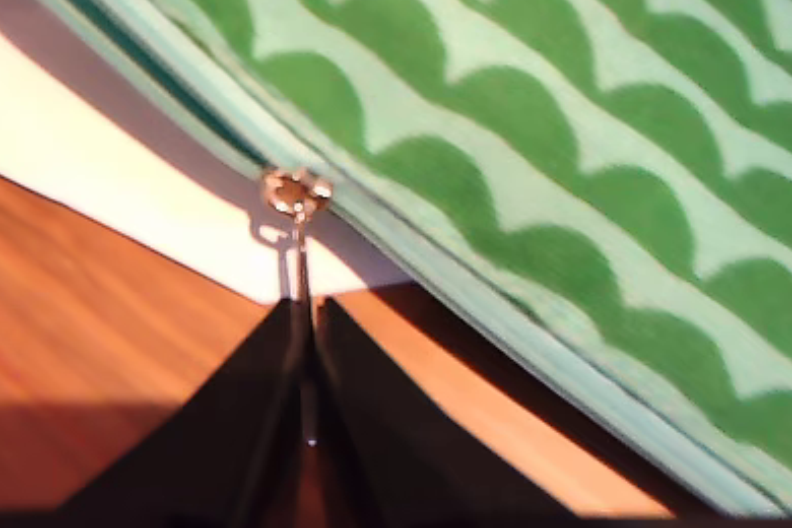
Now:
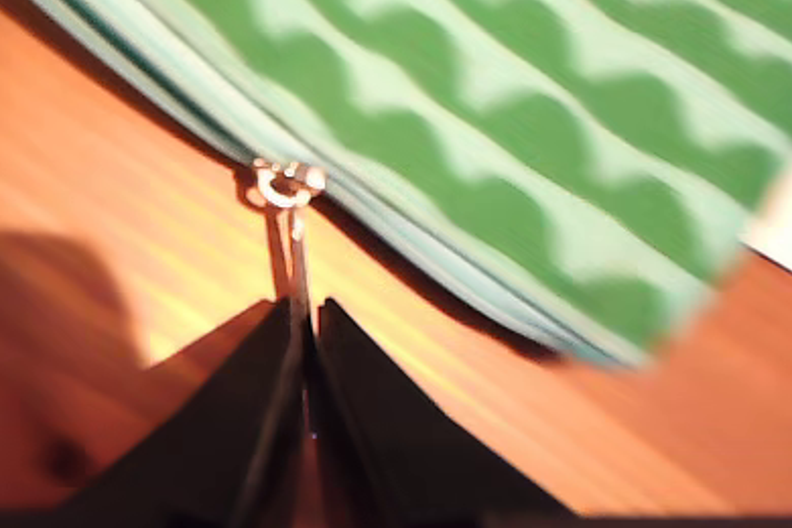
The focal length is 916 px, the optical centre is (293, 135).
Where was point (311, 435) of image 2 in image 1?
on the gripper
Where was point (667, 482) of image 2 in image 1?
out of view
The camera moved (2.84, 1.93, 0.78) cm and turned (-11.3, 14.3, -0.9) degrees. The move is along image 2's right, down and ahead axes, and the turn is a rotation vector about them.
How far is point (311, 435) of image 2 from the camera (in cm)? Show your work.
Match in image 1: it moves with the camera, so can't triangulate
Depth by eye: about 12.5 cm
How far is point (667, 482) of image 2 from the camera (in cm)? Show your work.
Match in image 1: out of view, so can't triangulate
Depth by eye: about 14.9 cm
